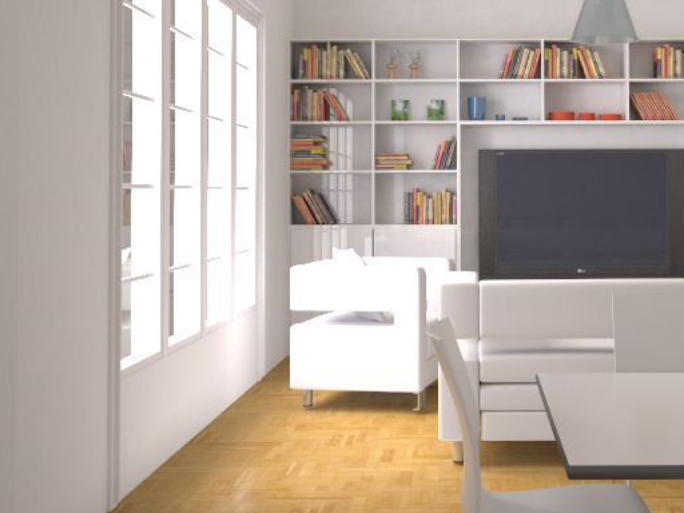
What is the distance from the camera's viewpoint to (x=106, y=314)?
487 centimetres

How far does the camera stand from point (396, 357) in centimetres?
686

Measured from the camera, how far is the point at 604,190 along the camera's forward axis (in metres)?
9.32

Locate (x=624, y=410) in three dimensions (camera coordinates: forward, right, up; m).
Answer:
(2.91, 0.70, -0.38)

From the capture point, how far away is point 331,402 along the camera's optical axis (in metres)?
7.30

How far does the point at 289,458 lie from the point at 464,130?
436 cm

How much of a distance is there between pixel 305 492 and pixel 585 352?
1424mm

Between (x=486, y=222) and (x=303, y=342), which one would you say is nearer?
(x=303, y=342)

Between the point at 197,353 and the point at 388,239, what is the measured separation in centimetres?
316

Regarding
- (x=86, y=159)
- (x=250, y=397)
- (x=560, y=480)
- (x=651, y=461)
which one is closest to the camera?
(x=651, y=461)

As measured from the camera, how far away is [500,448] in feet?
19.4

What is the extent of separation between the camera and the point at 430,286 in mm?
7710

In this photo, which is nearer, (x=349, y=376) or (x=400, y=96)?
(x=349, y=376)

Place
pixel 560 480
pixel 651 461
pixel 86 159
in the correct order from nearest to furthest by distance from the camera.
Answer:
1. pixel 651 461
2. pixel 86 159
3. pixel 560 480

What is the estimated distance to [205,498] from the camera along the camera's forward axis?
510 cm

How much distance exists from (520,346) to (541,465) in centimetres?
57

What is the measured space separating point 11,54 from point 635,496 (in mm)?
2074

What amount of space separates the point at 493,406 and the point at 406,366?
1397 mm

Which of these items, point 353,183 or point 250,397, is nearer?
point 250,397

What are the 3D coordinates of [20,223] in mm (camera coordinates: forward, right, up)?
(3965, -1028, 111)

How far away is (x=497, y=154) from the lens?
9391 mm

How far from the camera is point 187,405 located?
6244mm

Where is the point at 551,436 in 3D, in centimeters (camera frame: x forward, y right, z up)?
(546, 96, -83)
